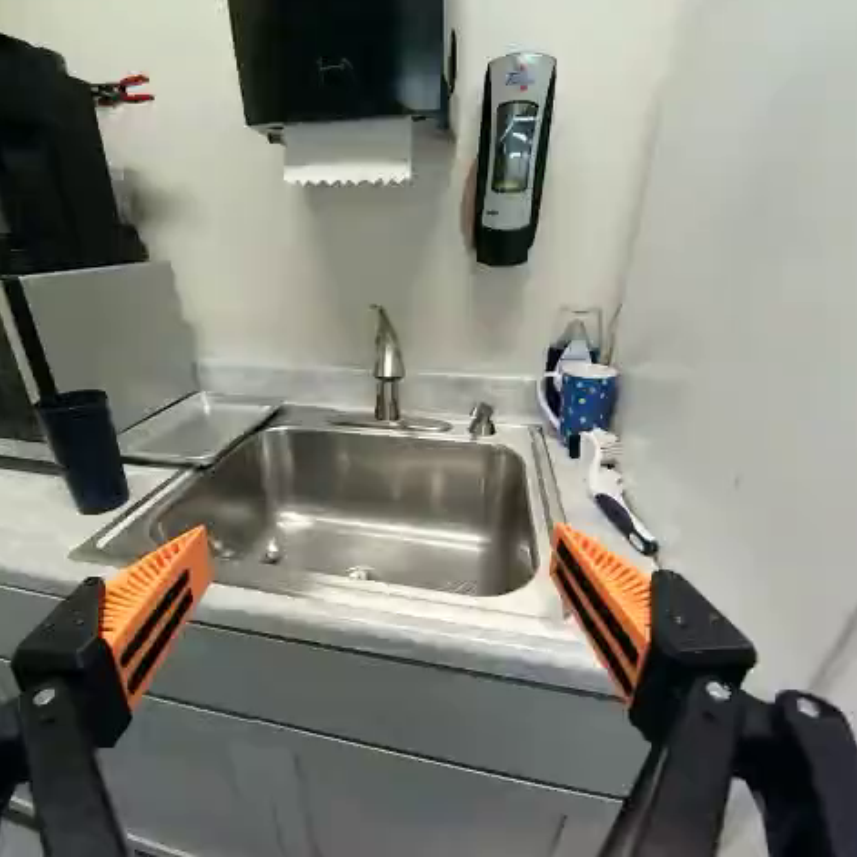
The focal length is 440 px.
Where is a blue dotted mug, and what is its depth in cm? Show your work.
Pixel: (588, 384)
Edges: (586, 362), (586, 430)
Size in the image = 430 - 362 = 68 px
Real size ≈ 12.1 cm
Distance = focal length × real size / size in the image = 440 × 12.1 / 68 = 78.3 cm
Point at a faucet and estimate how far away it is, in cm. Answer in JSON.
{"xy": [390, 364], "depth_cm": 67.2}
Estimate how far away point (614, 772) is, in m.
0.476
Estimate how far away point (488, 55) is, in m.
0.711
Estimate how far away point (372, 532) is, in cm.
92.6
